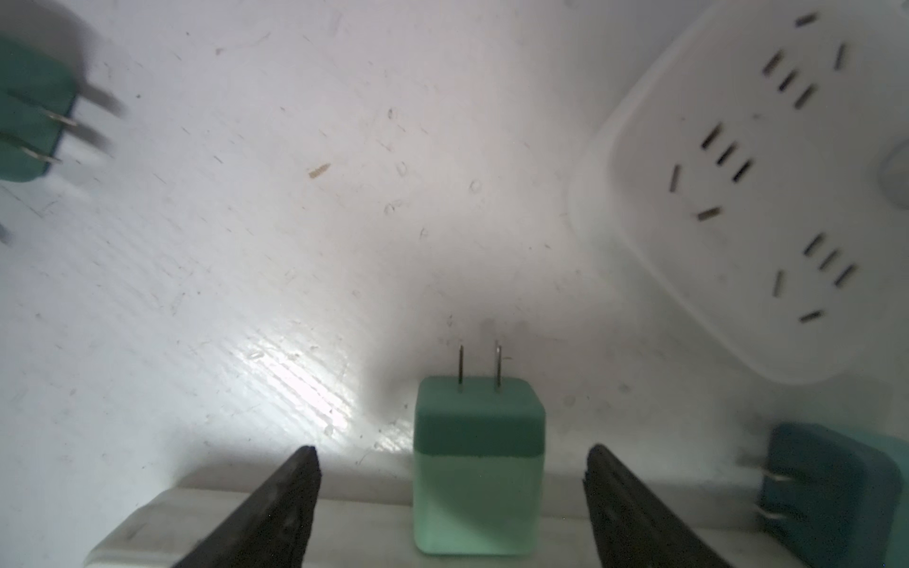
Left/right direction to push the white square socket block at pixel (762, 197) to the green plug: left.
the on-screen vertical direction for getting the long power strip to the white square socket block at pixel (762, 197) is up
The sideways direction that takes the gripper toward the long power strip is left.
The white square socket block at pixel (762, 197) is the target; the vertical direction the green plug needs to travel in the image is up.
